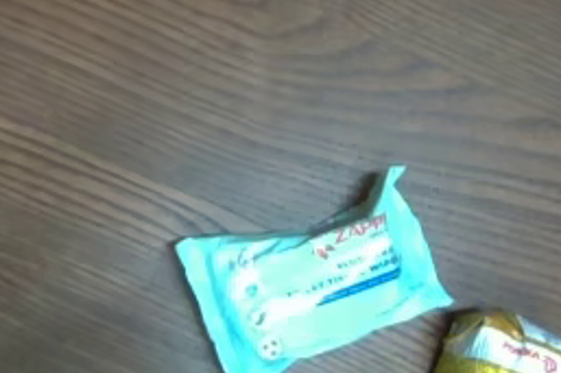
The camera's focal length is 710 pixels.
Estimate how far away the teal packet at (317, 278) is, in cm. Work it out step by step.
Real size ≈ 12.3 cm
Edge pixels: (205, 322), (423, 238)
Size in the image = √((423 - 205)² + (322 - 238)²) = 234 px
Depth = focal length × real size / size in the image = 710 × 12.3 / 234 = 37.3 cm
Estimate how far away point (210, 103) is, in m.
0.382
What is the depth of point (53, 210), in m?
0.371
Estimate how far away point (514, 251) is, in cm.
39.3
